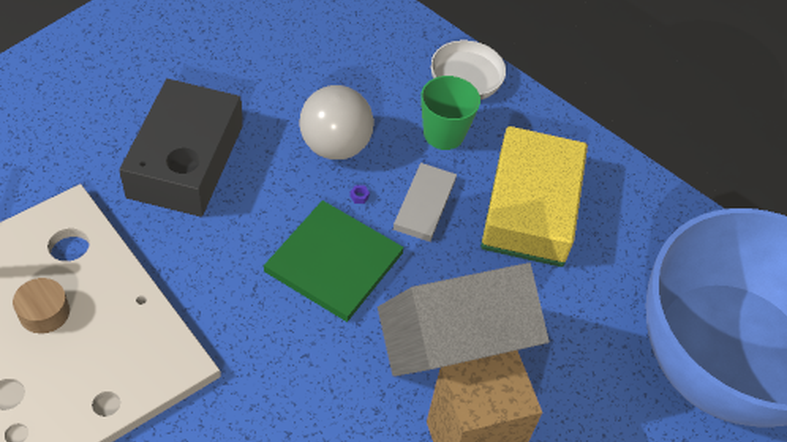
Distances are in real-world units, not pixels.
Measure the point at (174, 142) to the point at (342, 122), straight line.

Around 12.5 centimeters

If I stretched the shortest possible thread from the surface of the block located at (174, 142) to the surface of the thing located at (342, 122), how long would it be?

Around 4.8 centimeters

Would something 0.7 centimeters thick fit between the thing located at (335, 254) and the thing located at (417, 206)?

Yep

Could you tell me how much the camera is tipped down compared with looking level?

Around 53 degrees

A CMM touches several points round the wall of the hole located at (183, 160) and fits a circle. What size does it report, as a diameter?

Around 2.4 centimeters

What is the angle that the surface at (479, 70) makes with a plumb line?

Around 90 degrees

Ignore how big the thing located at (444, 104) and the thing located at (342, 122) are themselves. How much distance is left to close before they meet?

Around 3.9 centimeters

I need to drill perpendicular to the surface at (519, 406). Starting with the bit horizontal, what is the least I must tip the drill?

Around 90 degrees

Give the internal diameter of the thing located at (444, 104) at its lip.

Around 4.4 centimeters

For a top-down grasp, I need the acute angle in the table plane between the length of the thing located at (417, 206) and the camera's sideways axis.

Around 71 degrees

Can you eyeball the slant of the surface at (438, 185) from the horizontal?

Around 0 degrees

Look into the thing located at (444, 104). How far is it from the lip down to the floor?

Around 3.7 centimeters

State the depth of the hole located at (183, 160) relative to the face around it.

Around 1.3 centimeters

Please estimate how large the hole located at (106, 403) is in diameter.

Around 1.8 centimeters

